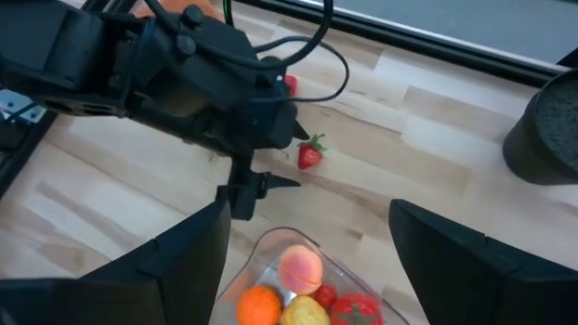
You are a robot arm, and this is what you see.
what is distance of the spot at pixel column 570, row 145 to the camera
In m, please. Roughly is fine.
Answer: 0.29 meters
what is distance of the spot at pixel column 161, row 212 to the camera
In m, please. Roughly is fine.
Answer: 0.43 meters
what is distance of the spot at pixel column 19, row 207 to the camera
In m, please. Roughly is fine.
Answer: 0.46 meters
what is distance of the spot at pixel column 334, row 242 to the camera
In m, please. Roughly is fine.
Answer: 0.38 meters
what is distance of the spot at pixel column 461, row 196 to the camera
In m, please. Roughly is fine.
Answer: 0.37 meters
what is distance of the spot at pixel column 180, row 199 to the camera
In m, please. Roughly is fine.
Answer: 0.43 meters
